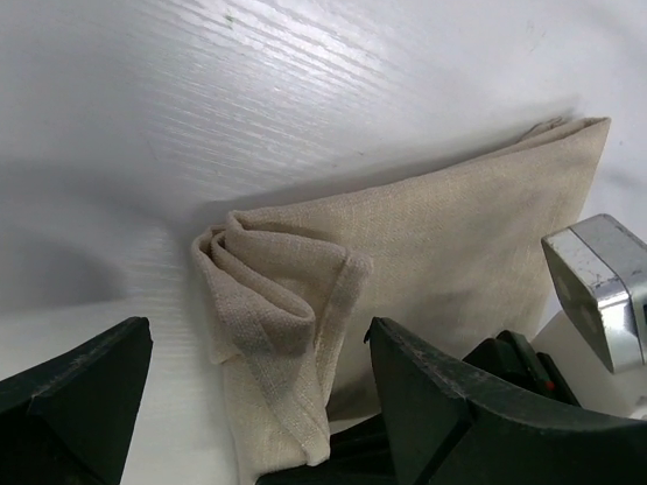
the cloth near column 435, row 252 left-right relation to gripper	right
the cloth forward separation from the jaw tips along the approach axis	6.0 centimeters
